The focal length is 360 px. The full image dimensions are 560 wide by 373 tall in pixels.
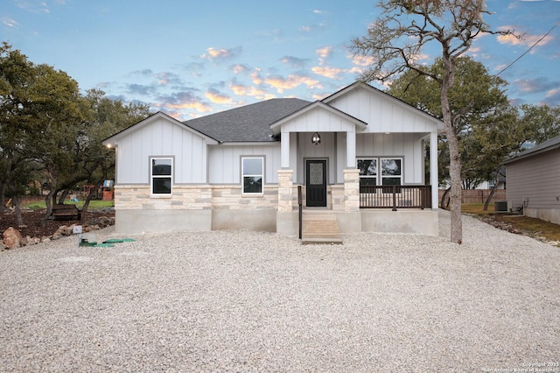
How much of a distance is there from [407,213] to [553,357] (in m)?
9.51

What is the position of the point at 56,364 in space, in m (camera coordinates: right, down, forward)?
(-2.42, 1.93, 3.85)

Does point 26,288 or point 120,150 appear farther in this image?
point 120,150

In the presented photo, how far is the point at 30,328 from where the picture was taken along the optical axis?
479 centimetres

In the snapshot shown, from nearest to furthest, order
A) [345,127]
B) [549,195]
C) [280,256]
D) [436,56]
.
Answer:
[280,256] → [345,127] → [549,195] → [436,56]

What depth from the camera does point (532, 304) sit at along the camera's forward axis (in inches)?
235

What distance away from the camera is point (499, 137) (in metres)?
23.1

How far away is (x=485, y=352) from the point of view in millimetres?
4199

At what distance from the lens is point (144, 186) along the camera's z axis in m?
14.3

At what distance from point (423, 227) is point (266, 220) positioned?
609 cm

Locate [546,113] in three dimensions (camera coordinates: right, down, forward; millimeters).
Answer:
(25569, -7012, 34094)

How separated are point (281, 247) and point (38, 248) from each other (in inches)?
304

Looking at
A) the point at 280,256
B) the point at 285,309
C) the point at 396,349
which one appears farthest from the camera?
the point at 280,256

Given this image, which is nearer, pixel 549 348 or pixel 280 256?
pixel 549 348

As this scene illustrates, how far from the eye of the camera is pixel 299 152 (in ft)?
50.3

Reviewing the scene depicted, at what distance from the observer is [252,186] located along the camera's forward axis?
587 inches

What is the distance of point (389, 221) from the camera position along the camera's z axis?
44.2 feet

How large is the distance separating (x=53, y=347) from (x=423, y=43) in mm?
12607

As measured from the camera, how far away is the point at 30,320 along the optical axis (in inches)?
199

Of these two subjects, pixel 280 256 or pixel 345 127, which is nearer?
pixel 280 256

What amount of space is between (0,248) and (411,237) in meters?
13.7

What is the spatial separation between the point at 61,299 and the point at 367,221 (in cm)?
1034

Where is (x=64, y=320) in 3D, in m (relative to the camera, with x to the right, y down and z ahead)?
(-3.09, 1.91, 5.09)
